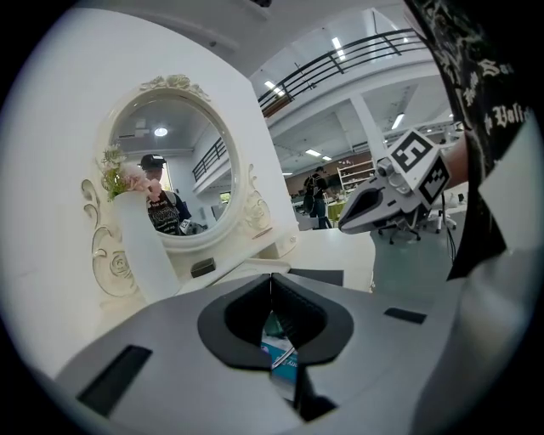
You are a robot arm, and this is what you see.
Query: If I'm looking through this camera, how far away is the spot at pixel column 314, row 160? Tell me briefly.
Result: I'd say 425 centimeters.
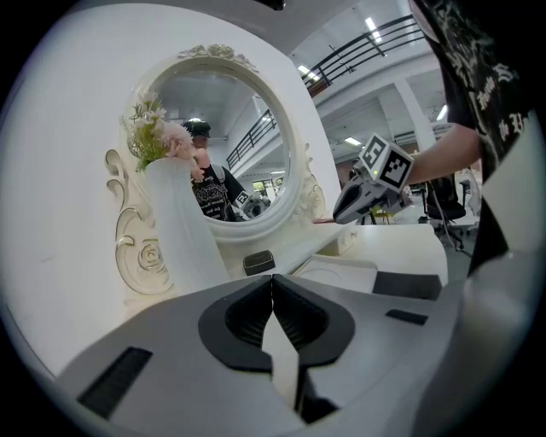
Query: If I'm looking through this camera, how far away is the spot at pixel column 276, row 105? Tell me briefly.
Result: I'd say 40 centimeters.
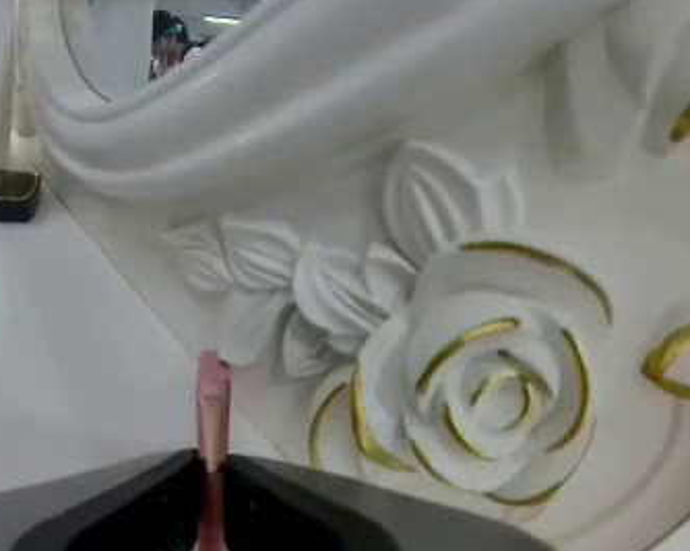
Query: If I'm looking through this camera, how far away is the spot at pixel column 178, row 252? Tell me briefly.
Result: I'd say 13 centimeters.
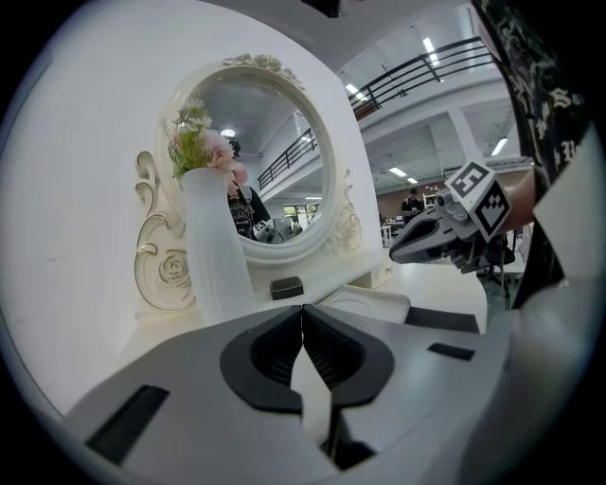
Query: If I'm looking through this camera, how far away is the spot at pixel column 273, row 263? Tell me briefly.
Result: I'd say 31 centimeters.
